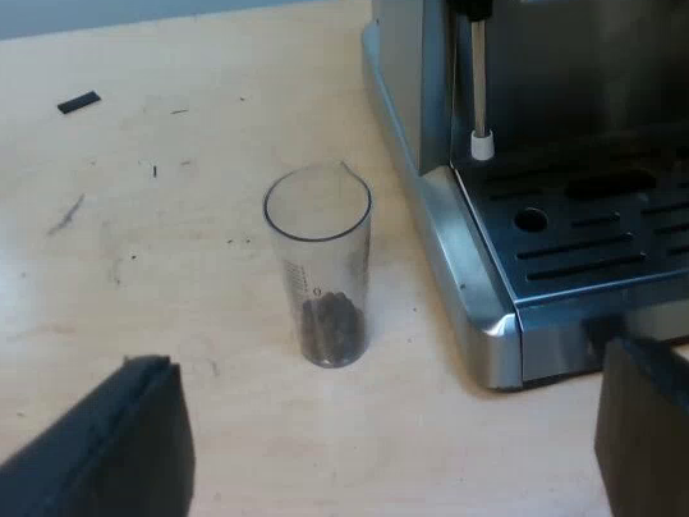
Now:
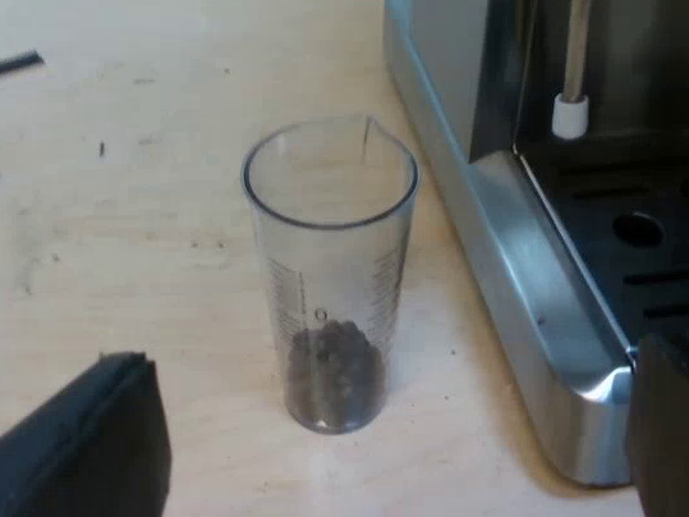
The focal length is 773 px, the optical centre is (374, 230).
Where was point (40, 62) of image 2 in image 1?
[98, 100]
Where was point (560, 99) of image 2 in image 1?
[474, 134]
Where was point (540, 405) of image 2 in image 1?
[465, 340]
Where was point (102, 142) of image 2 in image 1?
[154, 165]
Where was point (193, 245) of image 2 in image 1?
[229, 241]
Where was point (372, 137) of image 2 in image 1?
[344, 178]
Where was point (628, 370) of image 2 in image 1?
[513, 315]
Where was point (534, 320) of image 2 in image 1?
[459, 285]
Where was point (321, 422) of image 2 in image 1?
[325, 361]
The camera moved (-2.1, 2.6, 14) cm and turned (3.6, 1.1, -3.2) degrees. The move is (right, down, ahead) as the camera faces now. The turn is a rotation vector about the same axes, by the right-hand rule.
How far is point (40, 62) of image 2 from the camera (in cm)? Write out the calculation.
Match in image 1: (98, 100)
Lens distortion: small
Corrected for the turn = (98, 100) rotated by (-3.6, -1.1, 3.2) degrees = (90, 133)
Shift in y = 133 - 62 = 71 px
Pixels from centre = 133 - 230 = -97 px
Depth = (focal length * move down - pixels from centre * move ahead) / shift = (773 * 2.6 - (-97) * 14) / 71 = (2009.8 - (-1358)) / 71 = 3367.8 / 71 = 47.4 cm
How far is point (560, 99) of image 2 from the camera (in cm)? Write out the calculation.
Match in image 1: (474, 134)
Lens distortion: small
Corrected for the turn = (474, 134) rotated by (-3.6, -1.1, 3.2) degrees = (462, 188)
Shift in x = 462 - 560 = -98 px
Pixels from centre = 462 - 374 = 88 px
Depth = (focal length * move right - pixels from centre * move ahead) / shift = (773 * (-2.1) - 88 * 14) / (-98) = (-1623.3 - 1232) / (-98) = -2855.3 / (-98) = 29.1 cm
